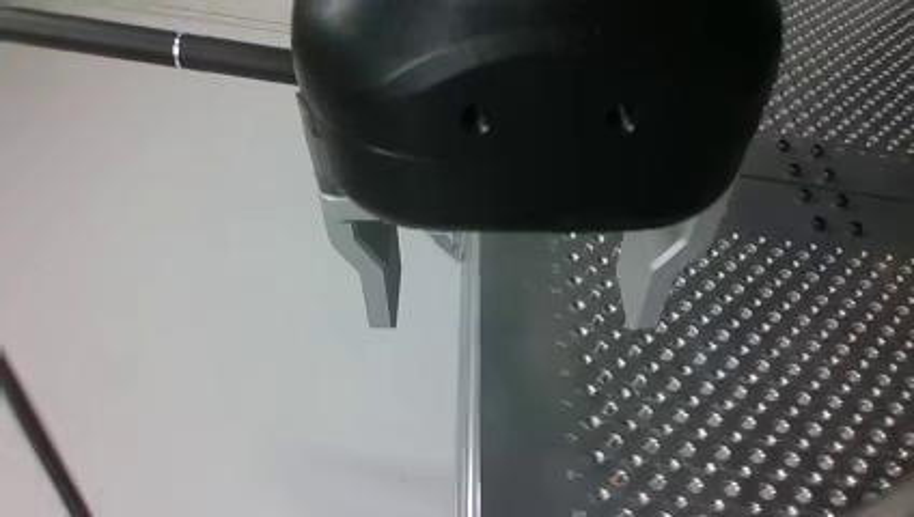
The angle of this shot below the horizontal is 47 degrees.
